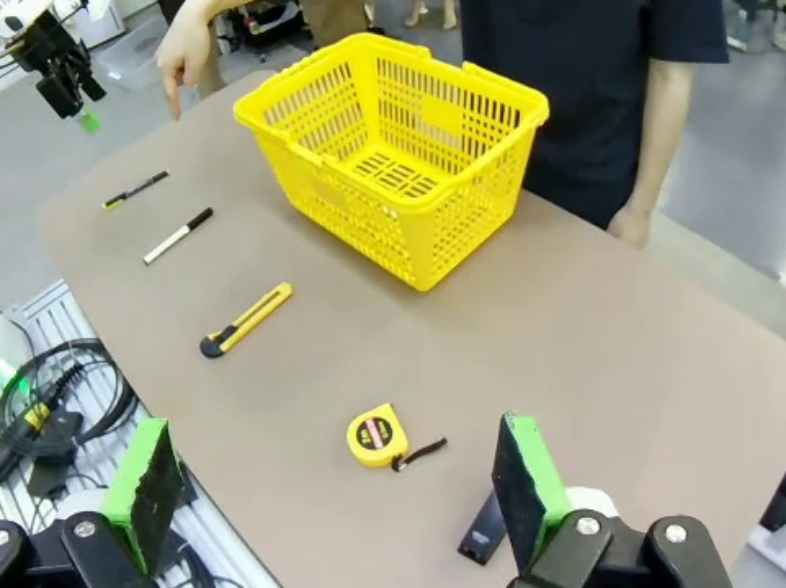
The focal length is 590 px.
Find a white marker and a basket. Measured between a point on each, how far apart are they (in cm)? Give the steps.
White marker: pixel (205, 216), depth ≈ 92.3 cm
Basket: pixel (401, 147), depth ≈ 92.6 cm
Gap in the image plane ≈ 32.8 cm
Depth gap = 92.6 − 92.3 = 0.3 cm
Distance = √(gap in the image plane² + depth gap²) = √(32.8² + 0.3²) = 32.8 cm
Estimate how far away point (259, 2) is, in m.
3.208
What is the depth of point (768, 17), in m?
2.842
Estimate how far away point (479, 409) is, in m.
0.619
